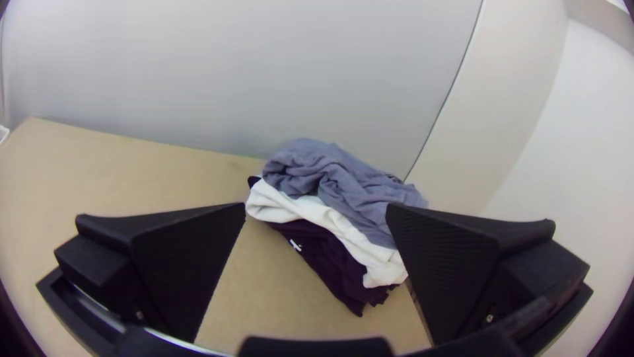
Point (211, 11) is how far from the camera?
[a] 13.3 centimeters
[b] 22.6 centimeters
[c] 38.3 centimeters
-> [c]
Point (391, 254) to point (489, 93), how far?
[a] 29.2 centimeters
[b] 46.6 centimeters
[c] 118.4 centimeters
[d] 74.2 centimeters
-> [d]
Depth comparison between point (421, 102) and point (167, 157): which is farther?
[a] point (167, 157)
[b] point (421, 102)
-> [b]
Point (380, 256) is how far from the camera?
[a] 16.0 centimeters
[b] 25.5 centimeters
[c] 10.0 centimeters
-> [b]
